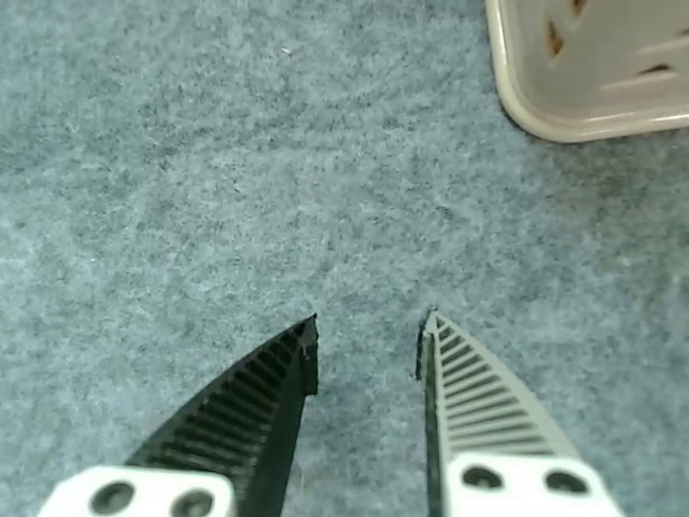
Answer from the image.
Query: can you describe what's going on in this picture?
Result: a gripper with two ribbed, pointed fingers is held open over a fuzzy, felt-like surface. part of a container shows at the top right. there's nothing between the fingers.
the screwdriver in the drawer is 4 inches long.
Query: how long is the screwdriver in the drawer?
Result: 4 inches
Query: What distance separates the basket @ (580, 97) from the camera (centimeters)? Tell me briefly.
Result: 11.1 centimetres.
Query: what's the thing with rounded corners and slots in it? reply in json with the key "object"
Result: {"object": "plastic basket"}
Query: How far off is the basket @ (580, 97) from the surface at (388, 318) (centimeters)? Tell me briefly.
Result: Close to 6.9 centimetres.
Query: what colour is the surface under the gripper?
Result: bluish grey
